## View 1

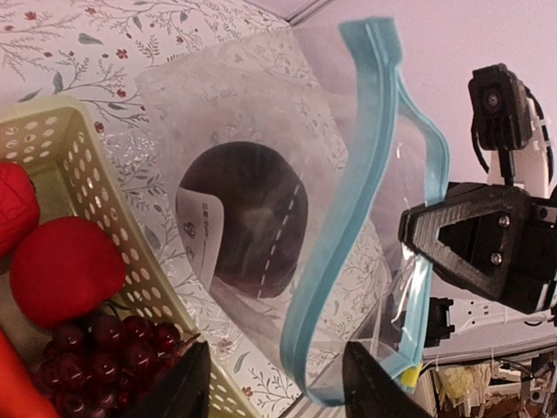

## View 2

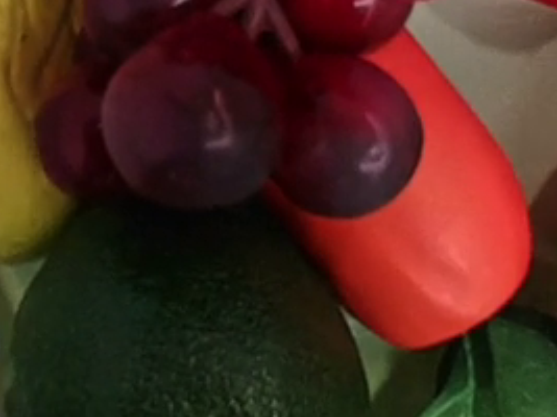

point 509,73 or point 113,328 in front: point 113,328
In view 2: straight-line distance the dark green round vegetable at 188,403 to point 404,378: 8 centimetres
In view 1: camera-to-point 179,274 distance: 27 centimetres
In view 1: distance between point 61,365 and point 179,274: 16 centimetres
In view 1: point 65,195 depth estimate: 21 centimetres
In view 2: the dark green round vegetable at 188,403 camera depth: 10 centimetres
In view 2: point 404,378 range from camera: 16 centimetres
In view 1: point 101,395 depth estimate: 13 centimetres
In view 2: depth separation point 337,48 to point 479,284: 3 centimetres
